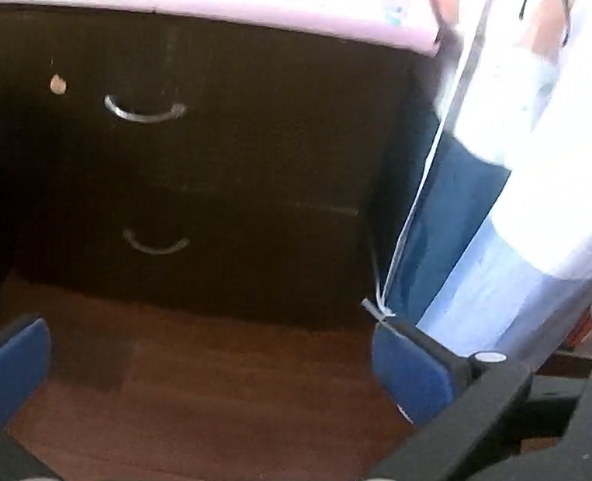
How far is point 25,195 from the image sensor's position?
0.60m

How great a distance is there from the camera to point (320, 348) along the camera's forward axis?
2.518 ft

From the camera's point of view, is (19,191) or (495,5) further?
(19,191)

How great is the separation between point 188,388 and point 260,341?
0.12 meters

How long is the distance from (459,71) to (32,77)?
0.38m

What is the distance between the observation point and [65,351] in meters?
0.71

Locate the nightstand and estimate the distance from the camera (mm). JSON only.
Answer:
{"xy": [178, 64], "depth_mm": 462}

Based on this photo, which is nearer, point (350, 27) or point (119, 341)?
point (350, 27)

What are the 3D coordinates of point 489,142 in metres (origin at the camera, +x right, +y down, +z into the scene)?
(0.169, -0.082, 0.478)

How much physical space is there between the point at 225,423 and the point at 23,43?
0.49 meters

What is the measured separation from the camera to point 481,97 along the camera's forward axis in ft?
1.50

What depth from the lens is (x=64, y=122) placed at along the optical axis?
1.692 ft

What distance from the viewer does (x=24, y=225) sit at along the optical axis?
64.1 centimetres

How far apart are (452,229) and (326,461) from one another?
0.32m

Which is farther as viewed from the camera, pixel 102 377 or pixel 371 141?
pixel 102 377

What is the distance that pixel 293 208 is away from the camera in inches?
23.20

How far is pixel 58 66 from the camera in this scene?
46.6cm

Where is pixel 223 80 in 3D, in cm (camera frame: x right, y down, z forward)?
(-6.0, -13.5, 47.5)
